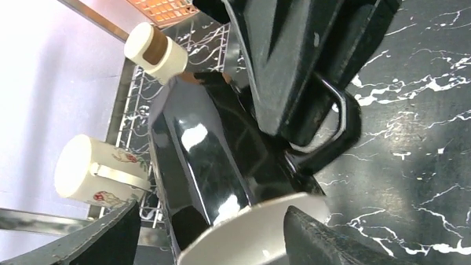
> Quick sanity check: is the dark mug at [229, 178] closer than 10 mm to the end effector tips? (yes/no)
no
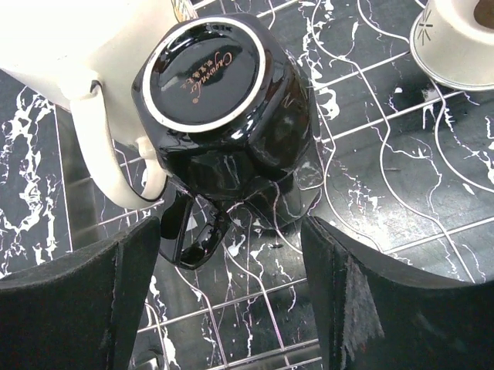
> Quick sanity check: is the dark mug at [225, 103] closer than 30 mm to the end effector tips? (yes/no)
no
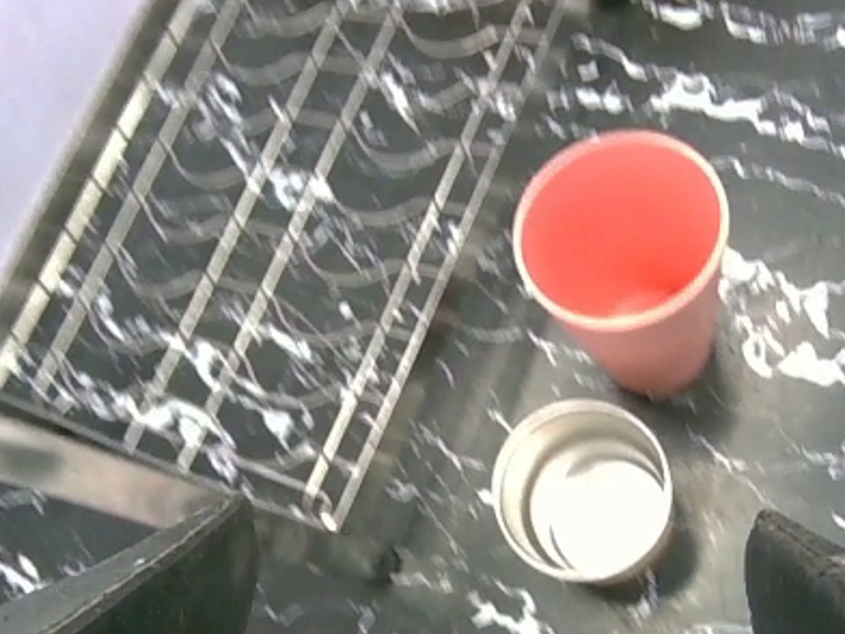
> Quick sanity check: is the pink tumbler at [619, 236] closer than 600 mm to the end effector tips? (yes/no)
yes
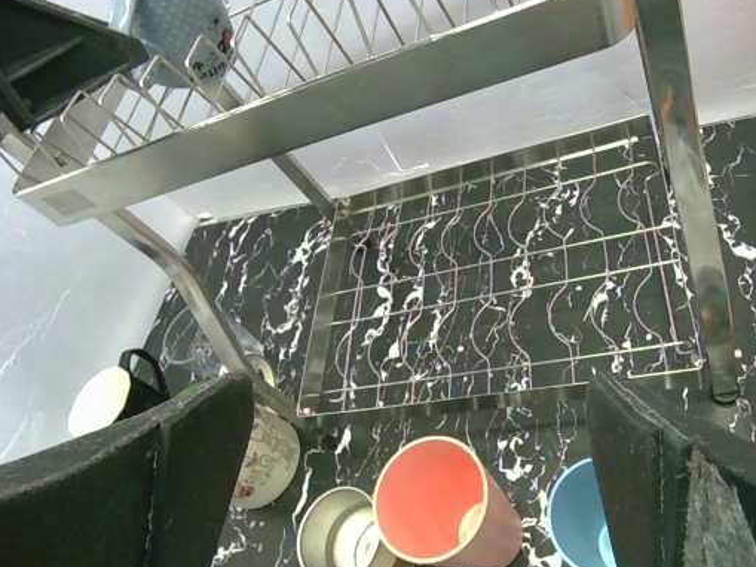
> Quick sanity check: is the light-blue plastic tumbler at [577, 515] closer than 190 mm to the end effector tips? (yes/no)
no
